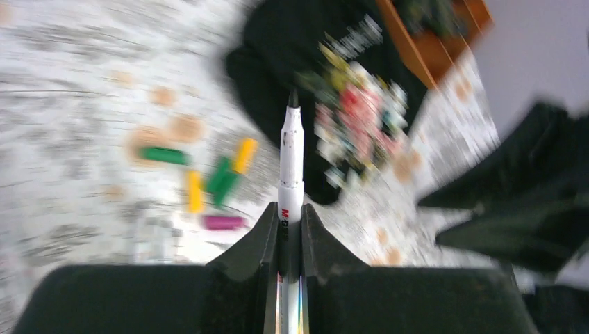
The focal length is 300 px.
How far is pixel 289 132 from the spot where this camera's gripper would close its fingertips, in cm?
5.7

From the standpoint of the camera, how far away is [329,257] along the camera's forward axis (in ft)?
0.266

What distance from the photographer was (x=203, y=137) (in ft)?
1.031

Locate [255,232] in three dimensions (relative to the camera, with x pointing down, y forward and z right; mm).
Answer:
(21, 101, -14)

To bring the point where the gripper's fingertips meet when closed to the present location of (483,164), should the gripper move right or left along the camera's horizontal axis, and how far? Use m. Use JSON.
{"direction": "right", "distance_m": 0.147}

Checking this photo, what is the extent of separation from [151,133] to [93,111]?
0.050m

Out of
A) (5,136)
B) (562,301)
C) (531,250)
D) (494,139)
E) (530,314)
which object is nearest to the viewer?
(531,250)

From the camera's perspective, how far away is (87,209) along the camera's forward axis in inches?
9.85

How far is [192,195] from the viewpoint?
29.1 centimetres

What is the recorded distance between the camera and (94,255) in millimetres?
247

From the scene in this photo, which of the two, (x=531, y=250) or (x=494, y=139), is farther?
(x=494, y=139)

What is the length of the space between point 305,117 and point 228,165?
0.101 metres

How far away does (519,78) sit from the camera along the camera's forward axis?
67.2 cm

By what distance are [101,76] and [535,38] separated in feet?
2.654

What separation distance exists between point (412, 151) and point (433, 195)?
11.11 inches

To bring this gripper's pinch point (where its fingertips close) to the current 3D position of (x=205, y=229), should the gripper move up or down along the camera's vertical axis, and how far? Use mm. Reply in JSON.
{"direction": "down", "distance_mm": 40}

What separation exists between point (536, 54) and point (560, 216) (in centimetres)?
63.7

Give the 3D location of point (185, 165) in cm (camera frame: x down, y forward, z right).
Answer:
(-0.3, 30.0, -11.0)

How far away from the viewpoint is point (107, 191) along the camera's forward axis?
0.852 ft

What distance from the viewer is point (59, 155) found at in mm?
246

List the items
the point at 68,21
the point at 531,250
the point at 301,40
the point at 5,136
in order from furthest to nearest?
1. the point at 301,40
2. the point at 68,21
3. the point at 5,136
4. the point at 531,250

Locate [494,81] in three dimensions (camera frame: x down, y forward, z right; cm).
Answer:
(-20.8, 70.2, 47.1)

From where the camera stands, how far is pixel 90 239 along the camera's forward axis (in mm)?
248

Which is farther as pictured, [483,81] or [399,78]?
[483,81]

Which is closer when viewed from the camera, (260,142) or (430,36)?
(260,142)

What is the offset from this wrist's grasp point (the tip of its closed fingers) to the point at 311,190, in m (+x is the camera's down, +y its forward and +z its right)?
(0.005, 0.212, 0.022)

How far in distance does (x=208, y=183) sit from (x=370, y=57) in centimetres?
29.6
